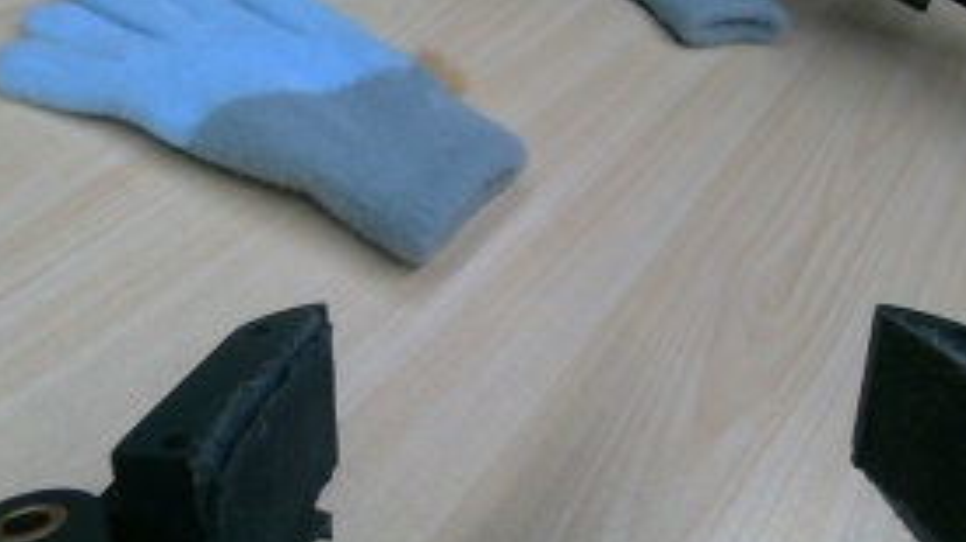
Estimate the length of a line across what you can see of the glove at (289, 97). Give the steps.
True size ≈ 13.6 cm
Edge pixels: (54, 0), (503, 186)
Size in pixels = √((503 - 54)² + (186 - 0)²) = 486 px
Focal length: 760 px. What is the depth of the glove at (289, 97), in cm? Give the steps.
Depth = focal length · true size / size in pixels = 760 · 13.6 / 486 = 21.3 cm
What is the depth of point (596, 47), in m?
0.282
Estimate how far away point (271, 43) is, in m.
0.213
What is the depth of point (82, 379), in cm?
15.2
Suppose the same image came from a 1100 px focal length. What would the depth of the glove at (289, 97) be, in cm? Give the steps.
Depth = focal length · true size / size in pixels = 1100 · 13.6 / 486 = 30.8 cm
